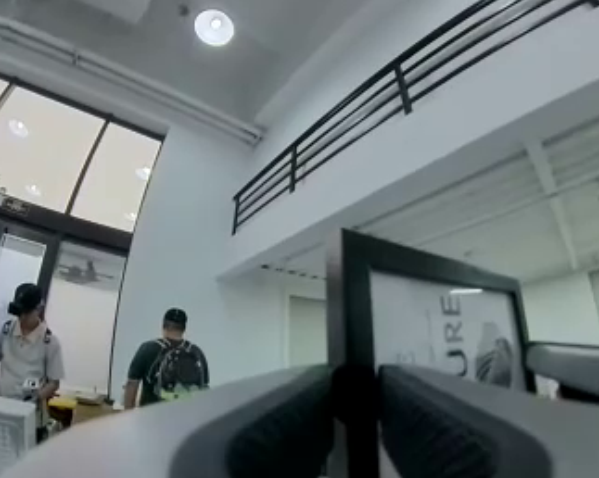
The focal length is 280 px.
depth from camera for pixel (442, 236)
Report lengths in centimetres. The camera is 309.6 cm from pixel (442, 236).
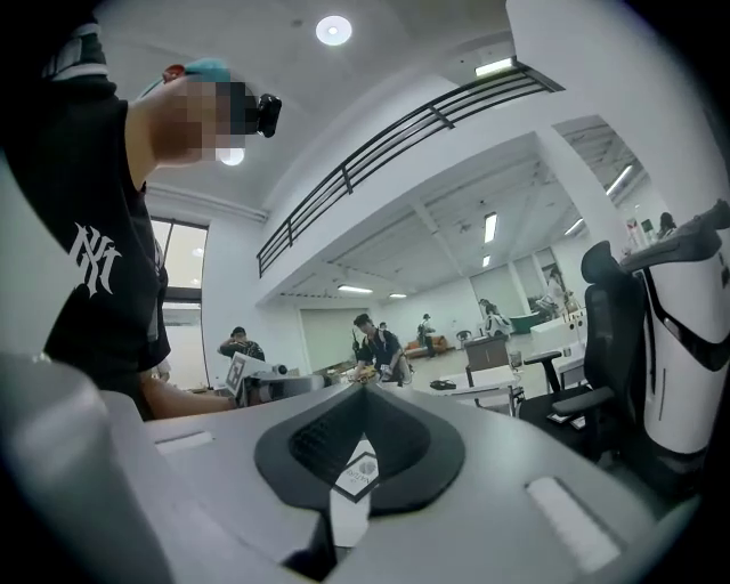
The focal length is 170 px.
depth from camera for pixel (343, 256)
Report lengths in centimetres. The camera is 318.0 cm from pixel (343, 256).
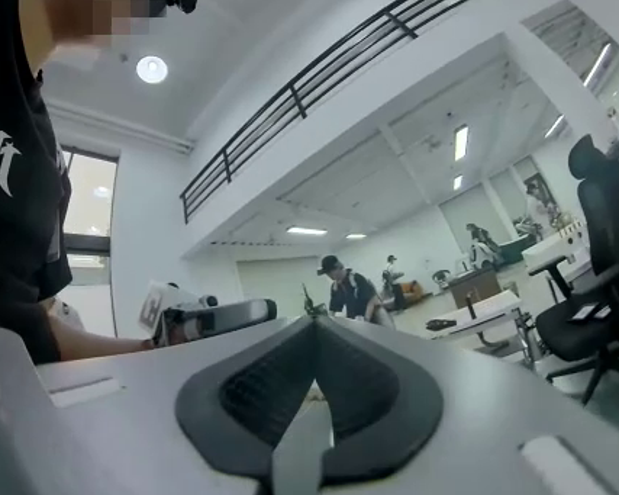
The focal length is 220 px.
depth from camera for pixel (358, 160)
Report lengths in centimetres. The camera is 293.1 cm from pixel (358, 160).
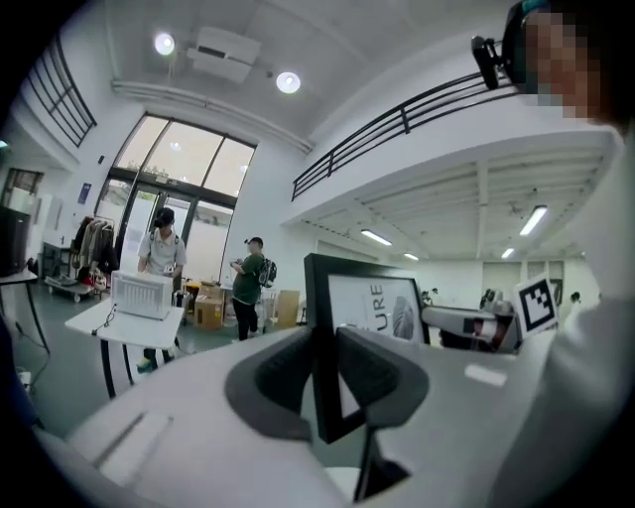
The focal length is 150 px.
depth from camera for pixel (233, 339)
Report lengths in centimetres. The camera is 204.6 cm from pixel (233, 339).
